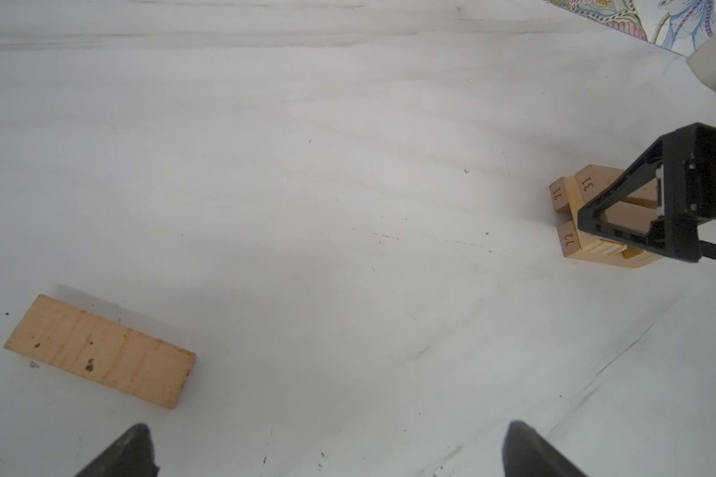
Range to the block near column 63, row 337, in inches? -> Roughly 6 inches from the viewpoint.
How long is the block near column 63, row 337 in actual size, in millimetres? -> 76 millimetres end to end.
